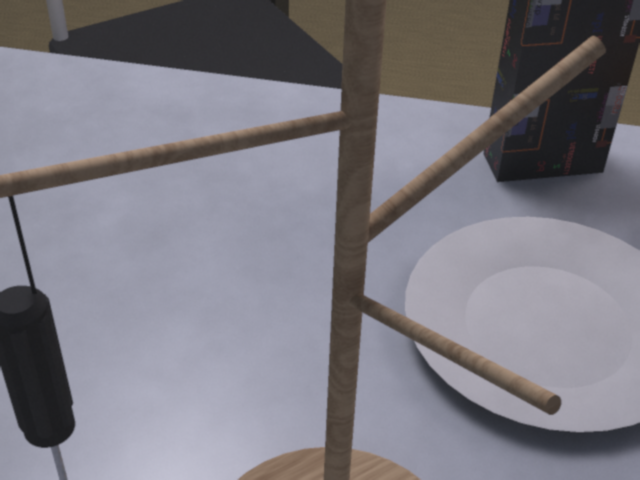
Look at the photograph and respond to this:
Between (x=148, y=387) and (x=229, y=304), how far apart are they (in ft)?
0.298

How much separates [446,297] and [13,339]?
0.436 metres

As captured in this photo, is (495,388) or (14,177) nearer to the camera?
(14,177)

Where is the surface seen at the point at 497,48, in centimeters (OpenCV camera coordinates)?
(49.1, -53.0, 269.2)

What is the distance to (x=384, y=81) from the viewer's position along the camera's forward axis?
255.6cm

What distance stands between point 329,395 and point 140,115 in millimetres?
497

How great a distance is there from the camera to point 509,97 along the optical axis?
0.762 metres

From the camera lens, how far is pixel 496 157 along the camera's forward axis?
0.807m

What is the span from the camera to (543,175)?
0.815 meters

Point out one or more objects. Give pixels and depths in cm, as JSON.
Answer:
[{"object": "plate", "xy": [537, 317], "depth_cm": 69.4}]

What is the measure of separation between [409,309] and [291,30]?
125.0 cm

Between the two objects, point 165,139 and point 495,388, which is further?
point 165,139

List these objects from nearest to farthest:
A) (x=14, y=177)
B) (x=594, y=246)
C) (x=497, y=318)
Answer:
1. (x=14, y=177)
2. (x=497, y=318)
3. (x=594, y=246)

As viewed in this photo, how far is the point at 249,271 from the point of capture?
2.385ft

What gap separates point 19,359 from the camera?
0.310m

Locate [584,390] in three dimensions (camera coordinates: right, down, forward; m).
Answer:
(0.175, 0.099, 0.643)

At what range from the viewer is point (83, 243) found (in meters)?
0.745

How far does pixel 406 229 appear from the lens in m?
0.766
